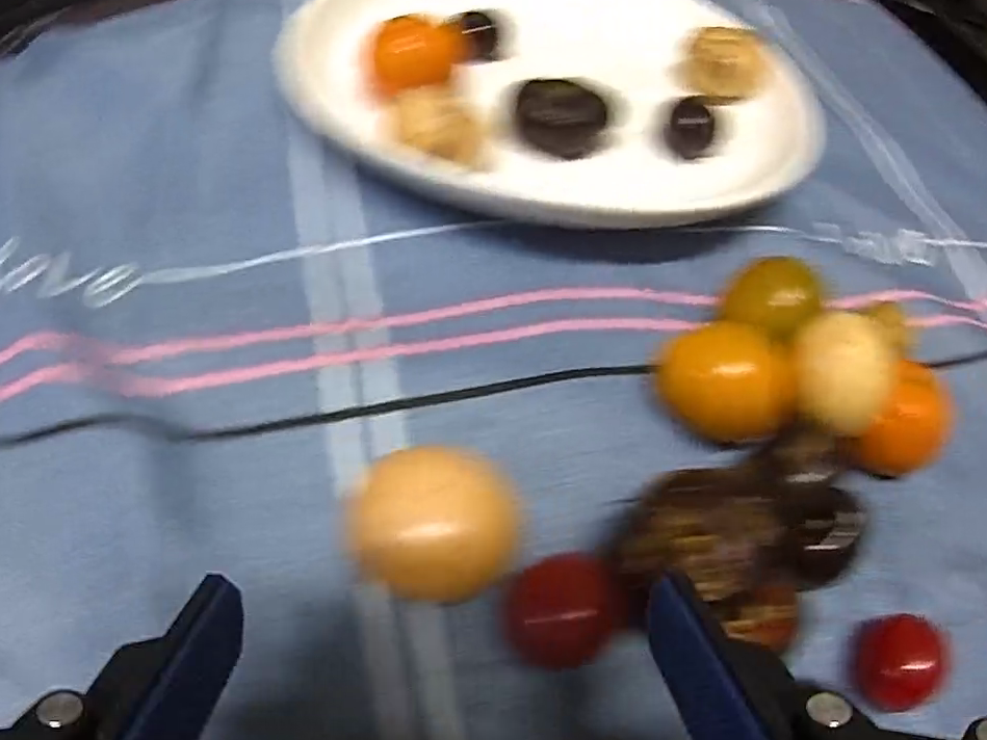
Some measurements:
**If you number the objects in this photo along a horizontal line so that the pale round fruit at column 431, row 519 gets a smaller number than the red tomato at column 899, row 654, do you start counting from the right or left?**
left

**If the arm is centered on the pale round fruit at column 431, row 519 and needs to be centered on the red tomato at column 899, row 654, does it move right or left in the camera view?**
right

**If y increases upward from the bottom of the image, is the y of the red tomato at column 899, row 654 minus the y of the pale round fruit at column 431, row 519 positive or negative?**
negative

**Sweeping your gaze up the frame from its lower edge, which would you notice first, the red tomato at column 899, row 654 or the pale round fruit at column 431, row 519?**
the red tomato

